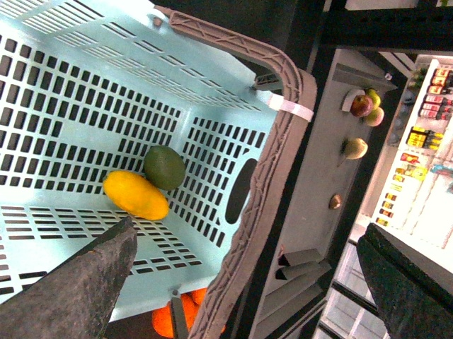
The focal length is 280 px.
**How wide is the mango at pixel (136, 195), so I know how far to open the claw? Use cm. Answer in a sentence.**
The mango at pixel (136, 195) measures 5.6 centimeters across.

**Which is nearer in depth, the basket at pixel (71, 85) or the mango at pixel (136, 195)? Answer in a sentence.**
Weighing the basket at pixel (71, 85) against the mango at pixel (136, 195) for camera distance, the nearer is the basket.

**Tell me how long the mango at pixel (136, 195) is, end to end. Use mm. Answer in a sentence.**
End to end, the mango at pixel (136, 195) spans about 112 millimeters.

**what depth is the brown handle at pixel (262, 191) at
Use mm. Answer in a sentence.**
The distance between the lens and the brown handle at pixel (262, 191) is 213 millimeters.

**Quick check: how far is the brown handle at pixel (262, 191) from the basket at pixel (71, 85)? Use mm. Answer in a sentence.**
A straight line from the brown handle at pixel (262, 191) to the basket at pixel (71, 85) would be 299 millimeters long.

